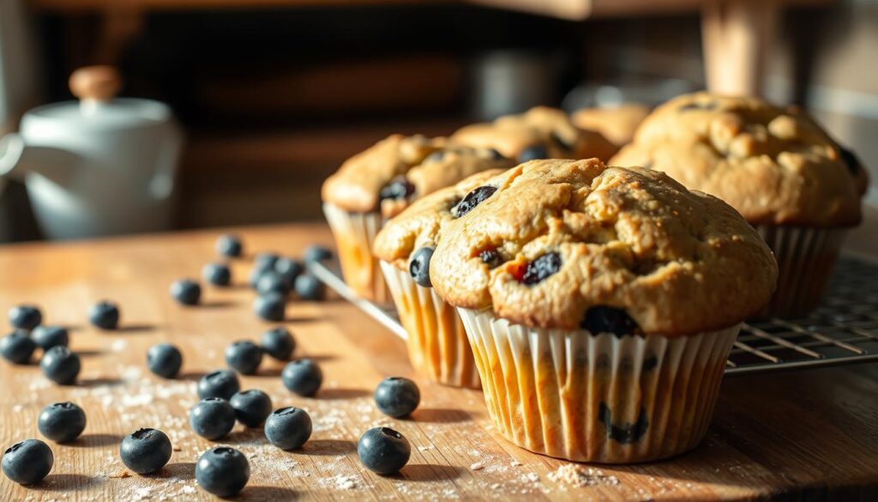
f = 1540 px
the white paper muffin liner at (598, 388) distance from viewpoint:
35.6cm
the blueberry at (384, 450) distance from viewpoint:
35.7cm
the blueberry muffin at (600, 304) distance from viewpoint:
34.1cm
